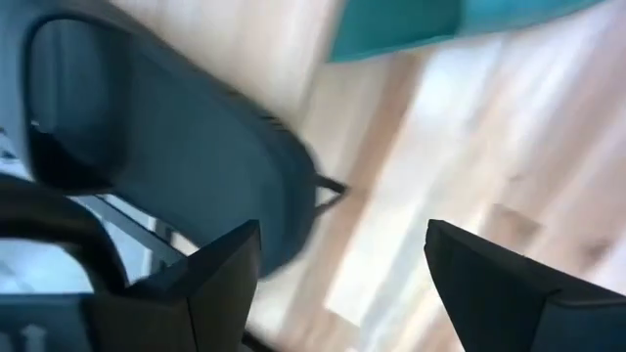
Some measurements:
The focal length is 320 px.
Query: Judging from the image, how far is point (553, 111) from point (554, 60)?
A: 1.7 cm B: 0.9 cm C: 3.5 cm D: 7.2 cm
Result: C: 3.5 cm
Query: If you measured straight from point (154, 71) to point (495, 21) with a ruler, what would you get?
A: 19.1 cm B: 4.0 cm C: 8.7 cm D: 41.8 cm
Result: A: 19.1 cm
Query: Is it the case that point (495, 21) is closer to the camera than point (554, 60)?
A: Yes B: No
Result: A: Yes
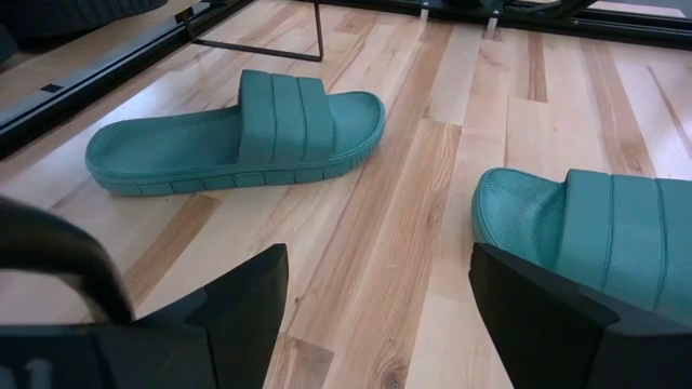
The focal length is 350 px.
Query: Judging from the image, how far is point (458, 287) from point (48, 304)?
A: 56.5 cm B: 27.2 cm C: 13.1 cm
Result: B: 27.2 cm
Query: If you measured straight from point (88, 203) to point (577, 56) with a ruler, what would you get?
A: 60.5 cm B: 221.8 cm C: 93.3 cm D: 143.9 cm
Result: A: 60.5 cm
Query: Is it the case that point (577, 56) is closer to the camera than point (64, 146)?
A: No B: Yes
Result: A: No
